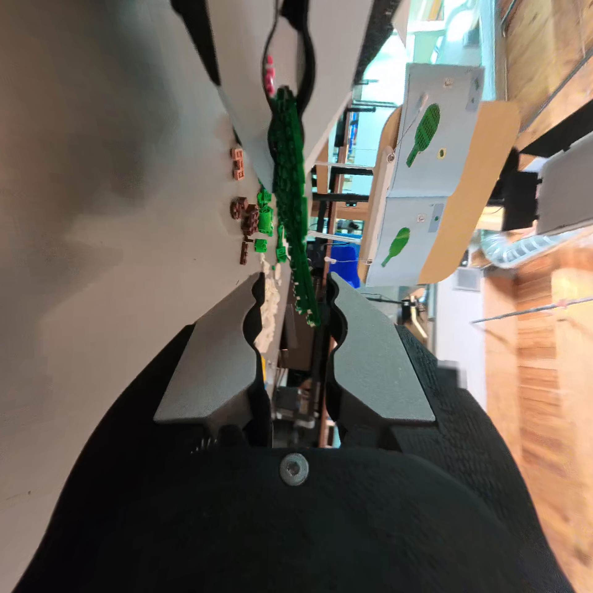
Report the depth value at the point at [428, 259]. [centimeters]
54.5

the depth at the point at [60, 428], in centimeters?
9.8

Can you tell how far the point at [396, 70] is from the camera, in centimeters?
371.3

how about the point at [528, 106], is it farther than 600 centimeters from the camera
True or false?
false

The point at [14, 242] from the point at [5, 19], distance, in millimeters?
61

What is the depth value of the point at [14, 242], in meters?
0.077

